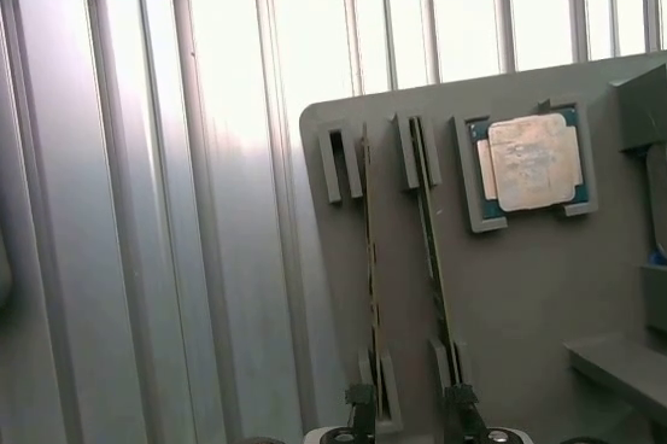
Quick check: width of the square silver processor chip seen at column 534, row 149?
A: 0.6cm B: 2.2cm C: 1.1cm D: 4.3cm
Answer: D
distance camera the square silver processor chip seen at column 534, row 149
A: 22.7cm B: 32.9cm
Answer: A
